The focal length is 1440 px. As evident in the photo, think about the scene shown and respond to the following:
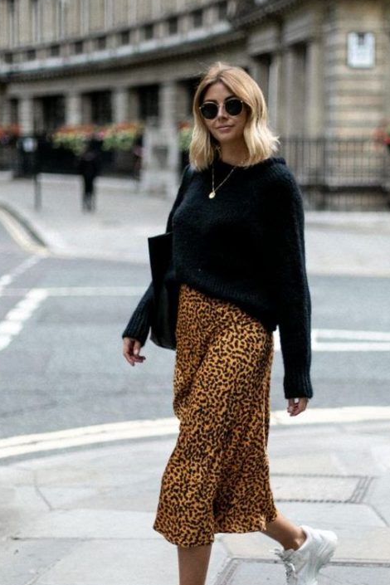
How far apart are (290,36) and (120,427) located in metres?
26.0

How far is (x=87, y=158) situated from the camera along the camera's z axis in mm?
32624

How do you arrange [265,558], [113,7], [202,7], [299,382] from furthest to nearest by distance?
1. [113,7]
2. [202,7]
3. [265,558]
4. [299,382]

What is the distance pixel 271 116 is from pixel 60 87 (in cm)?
2283

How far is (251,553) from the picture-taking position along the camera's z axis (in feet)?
18.9

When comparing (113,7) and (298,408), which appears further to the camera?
(113,7)

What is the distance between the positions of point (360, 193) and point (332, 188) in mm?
607

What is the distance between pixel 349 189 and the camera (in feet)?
96.8

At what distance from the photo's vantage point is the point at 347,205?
1162 inches

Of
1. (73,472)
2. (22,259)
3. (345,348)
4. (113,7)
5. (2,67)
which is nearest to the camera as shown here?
(73,472)

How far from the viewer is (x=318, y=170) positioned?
98.8ft

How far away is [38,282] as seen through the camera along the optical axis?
60.4 feet

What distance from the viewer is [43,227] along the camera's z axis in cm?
2864

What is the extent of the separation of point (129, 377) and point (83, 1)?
47.3m

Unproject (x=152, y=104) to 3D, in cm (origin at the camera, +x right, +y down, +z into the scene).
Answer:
(-150, -661, 5061)

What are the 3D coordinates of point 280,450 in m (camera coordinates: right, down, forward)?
(0.48, 0.88, 7.98)

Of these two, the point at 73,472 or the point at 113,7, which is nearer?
the point at 73,472

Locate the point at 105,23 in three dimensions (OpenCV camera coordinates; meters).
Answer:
(-3.33, -10.06, 54.03)

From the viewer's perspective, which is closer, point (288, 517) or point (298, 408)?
point (298, 408)

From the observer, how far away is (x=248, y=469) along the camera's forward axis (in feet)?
15.3

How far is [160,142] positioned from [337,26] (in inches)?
389

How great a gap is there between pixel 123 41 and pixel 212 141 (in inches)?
1897

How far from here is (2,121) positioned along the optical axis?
211ft
